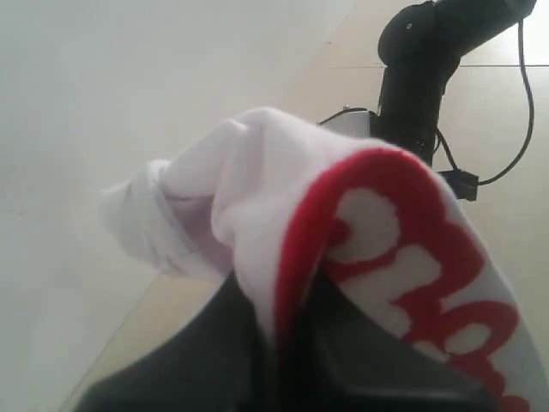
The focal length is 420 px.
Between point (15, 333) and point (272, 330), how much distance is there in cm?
60.4

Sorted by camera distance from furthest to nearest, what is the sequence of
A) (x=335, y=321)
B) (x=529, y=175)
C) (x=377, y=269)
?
(x=529, y=175)
(x=377, y=269)
(x=335, y=321)

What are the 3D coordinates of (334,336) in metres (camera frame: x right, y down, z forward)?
(0.011, 0.027, 0.078)

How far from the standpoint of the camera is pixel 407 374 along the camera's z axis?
0.064 metres

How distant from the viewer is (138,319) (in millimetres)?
704

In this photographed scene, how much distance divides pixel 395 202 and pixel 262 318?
49 millimetres

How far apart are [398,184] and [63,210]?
1.908 feet

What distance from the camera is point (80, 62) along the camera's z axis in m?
0.588

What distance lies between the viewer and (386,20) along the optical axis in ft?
3.780

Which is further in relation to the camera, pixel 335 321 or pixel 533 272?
pixel 533 272

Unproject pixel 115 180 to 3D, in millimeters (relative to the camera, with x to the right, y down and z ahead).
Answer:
(-244, -10, 658)

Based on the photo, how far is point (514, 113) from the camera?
2.515ft

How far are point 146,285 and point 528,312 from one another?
0.583m

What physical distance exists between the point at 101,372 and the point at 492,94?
84.2cm

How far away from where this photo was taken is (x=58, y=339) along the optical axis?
2.057 ft

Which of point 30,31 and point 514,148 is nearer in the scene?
point 30,31

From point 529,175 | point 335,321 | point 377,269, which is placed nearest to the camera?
point 335,321

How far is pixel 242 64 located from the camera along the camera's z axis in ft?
2.841

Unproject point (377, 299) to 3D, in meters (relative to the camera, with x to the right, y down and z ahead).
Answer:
(0.034, 0.037, 0.138)

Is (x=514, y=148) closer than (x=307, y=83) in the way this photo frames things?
Yes

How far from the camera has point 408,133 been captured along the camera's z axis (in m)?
0.473

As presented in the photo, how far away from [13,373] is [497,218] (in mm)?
714

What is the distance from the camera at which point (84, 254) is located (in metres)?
0.636
